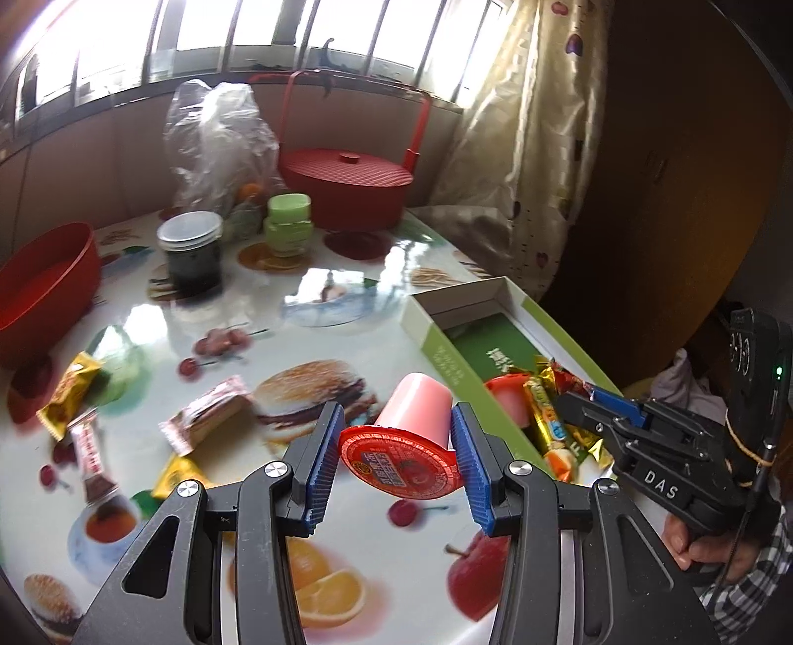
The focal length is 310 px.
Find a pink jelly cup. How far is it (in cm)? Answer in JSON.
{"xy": [414, 417], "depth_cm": 10.1}
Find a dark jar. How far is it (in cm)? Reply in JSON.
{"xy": [191, 253], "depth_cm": 24.5}
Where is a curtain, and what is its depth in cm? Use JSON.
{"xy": [526, 149], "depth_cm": 55.6}
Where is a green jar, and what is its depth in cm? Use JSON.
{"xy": [289, 224], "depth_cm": 31.4}
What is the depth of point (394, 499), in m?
0.182
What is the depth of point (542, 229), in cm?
64.9
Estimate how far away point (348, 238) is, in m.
0.402
